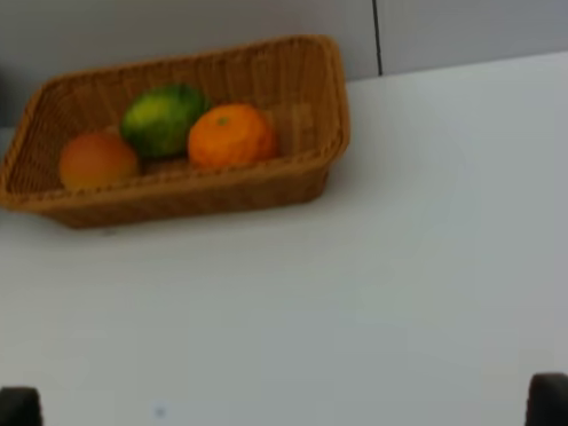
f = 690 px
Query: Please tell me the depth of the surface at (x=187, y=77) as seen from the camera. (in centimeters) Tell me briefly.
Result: Roughly 64.7 centimeters from the viewpoint.
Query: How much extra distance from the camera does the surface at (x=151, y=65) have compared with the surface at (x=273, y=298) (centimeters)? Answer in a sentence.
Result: The surface at (x=151, y=65) is 13.0 centimeters farther back.
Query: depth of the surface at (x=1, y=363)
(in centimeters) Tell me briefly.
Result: Estimated at 51.2 centimeters.
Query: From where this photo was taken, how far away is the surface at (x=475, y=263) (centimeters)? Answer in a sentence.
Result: The surface at (x=475, y=263) sits about 49.9 centimeters away.
